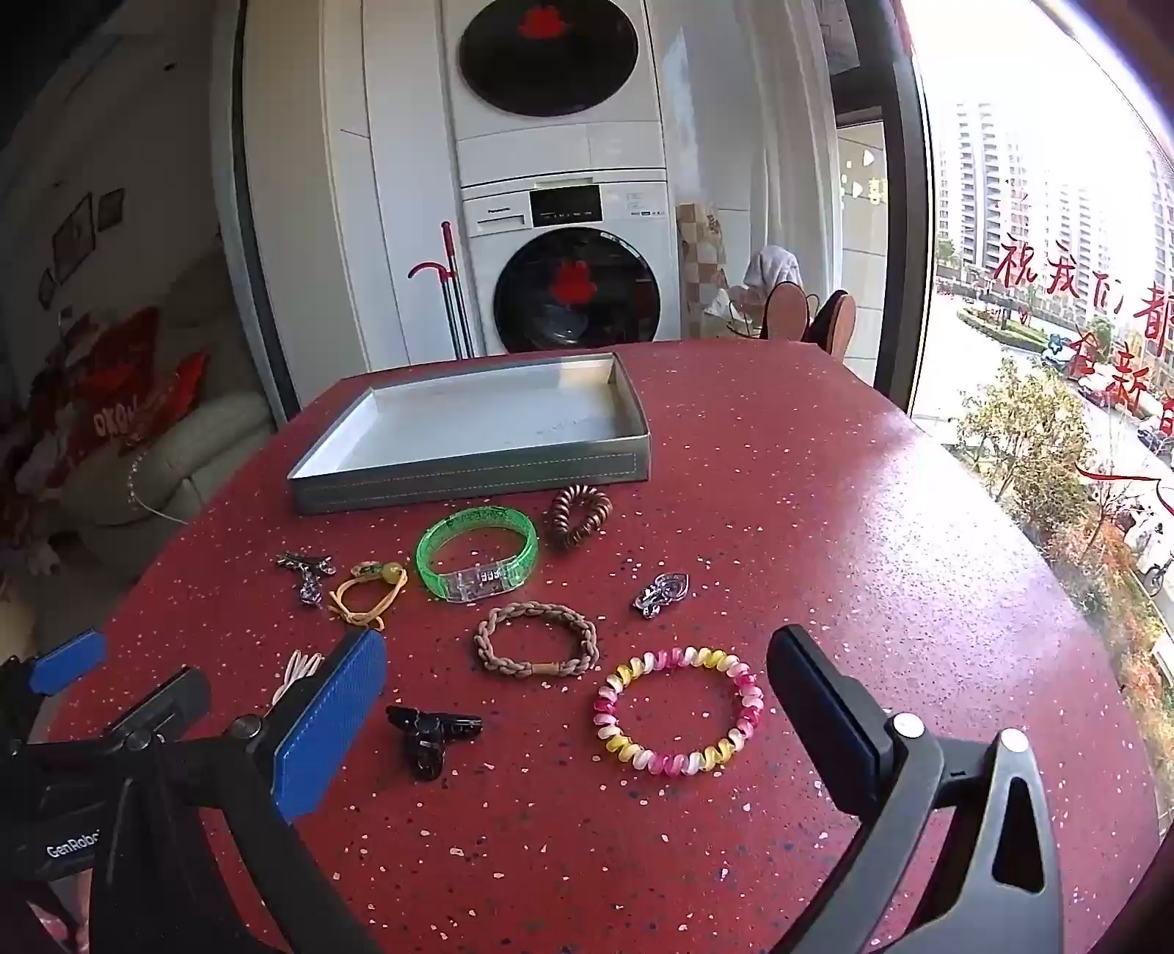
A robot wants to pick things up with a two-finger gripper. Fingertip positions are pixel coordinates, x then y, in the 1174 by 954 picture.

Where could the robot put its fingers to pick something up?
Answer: [[540, 520], [622, 518]]

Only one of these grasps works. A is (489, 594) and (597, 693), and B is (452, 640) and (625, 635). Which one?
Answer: B

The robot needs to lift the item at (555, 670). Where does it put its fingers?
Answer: [[454, 651], [619, 630]]

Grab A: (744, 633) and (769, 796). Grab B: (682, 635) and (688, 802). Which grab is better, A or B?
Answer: B

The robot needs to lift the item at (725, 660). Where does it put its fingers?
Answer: [[663, 647], [692, 790]]

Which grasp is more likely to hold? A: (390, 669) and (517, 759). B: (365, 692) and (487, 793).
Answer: B

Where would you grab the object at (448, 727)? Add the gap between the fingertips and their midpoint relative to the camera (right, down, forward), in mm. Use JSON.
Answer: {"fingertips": [[423, 793], [440, 702]], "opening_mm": 46, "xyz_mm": [-62, 106, 168]}

